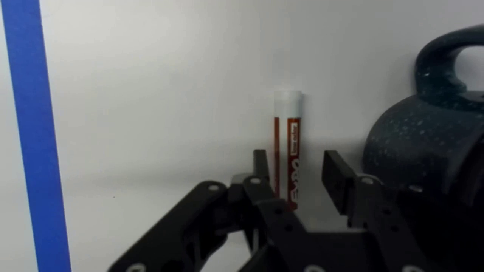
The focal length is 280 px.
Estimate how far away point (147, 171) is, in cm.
19.9
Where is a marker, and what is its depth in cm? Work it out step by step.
Position in the image: (288, 98)
Endpoints: (274, 150), (299, 150)
Span in pixels = 299 - 274 = 25 px
Physical span: about 1.7 cm
Distance from the camera = focal length * physical span / span in pixels = 280 * 1.7 / 25 = 19.0 cm
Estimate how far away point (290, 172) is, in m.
0.19
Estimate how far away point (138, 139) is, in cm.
19.5
